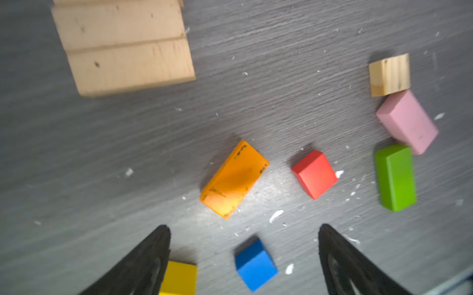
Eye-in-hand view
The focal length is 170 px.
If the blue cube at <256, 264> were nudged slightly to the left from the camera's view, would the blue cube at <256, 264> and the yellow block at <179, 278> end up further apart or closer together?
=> closer together
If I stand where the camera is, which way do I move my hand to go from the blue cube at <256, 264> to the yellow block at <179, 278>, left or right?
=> left
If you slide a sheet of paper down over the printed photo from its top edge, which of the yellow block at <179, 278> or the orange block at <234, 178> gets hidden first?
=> the orange block
